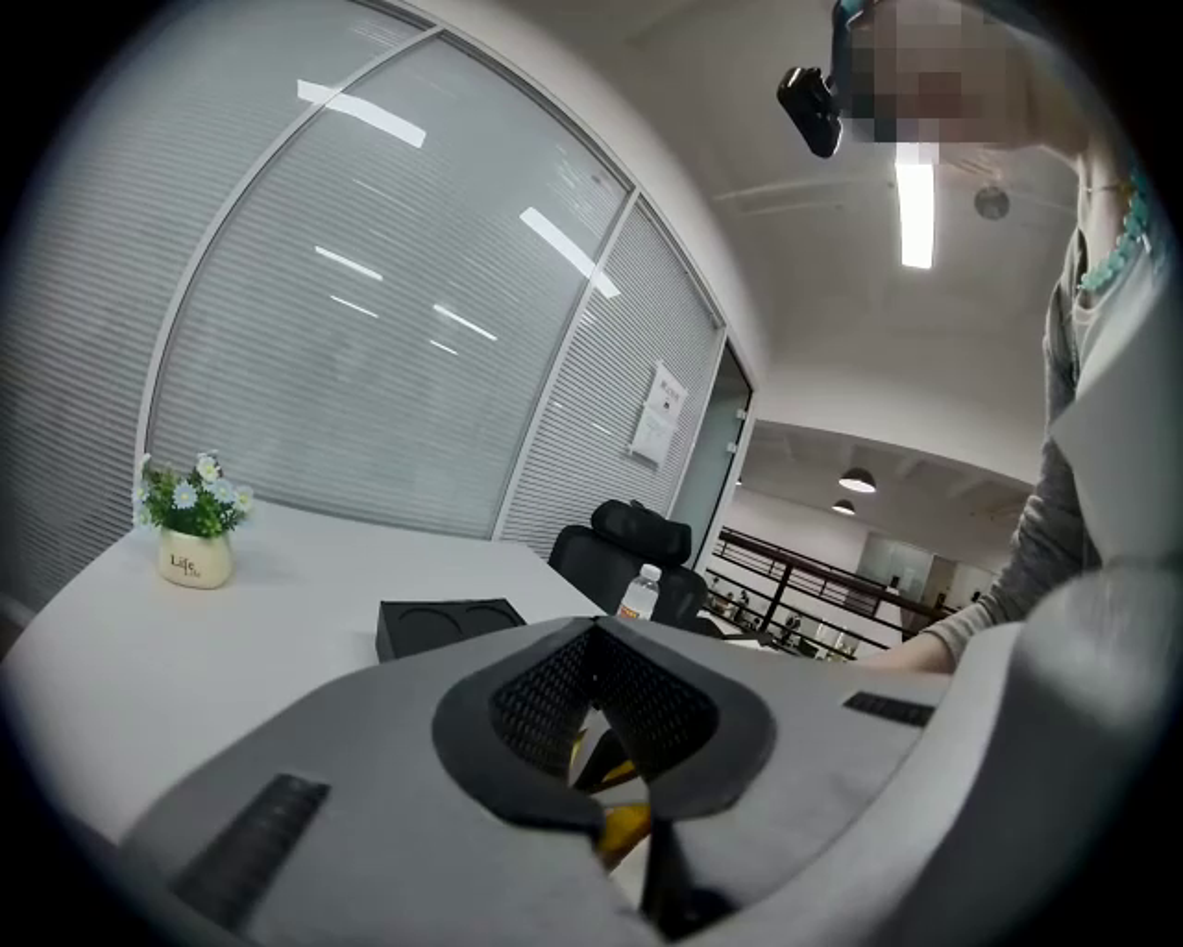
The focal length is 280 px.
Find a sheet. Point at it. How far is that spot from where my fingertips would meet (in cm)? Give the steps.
Where the fingertips would meet: at (611, 604), depth ≈ 11.0 cm
Sheet: at (651, 417), depth ≈ 140.5 cm
Forward = object depth - fingertip depth = 140.5 - 11.0 = 129.5 cm
Right of the fingertips ≈ 29.5 cm
Down from the fingertips ≈ -35.7 cm
Total distance = √(forward² + right² + down²) = √(129.5² + 29.5² + (-35.7)²) = 137.5 cm
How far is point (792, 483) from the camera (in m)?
4.463
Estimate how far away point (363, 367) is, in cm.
59.2
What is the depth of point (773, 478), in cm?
466.5
